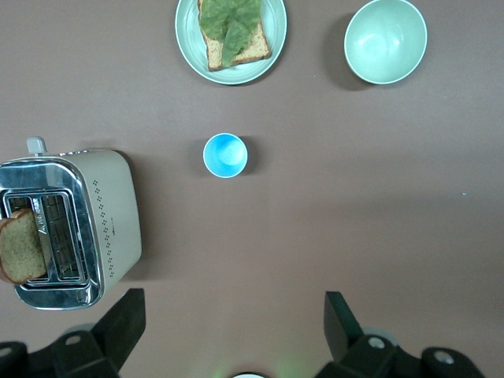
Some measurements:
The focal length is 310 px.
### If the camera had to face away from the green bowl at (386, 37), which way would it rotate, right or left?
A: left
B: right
A: left

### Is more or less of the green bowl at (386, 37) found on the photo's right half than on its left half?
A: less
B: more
B: more

